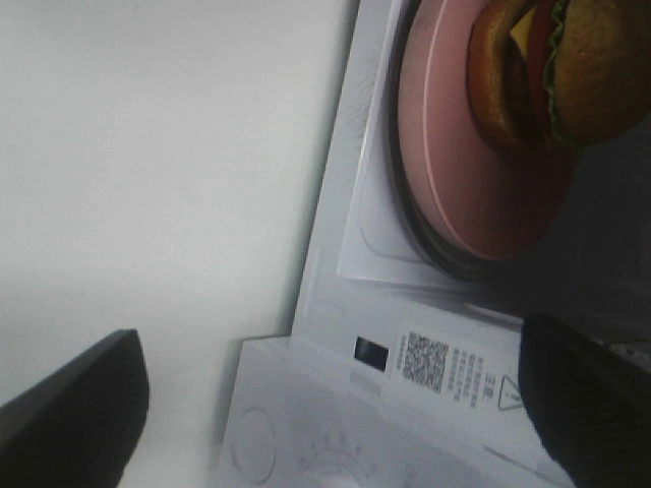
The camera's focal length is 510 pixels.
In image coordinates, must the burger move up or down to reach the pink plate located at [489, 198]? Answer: Down
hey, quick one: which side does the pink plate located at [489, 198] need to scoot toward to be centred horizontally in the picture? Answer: Left
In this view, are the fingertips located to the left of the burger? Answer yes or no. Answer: Yes
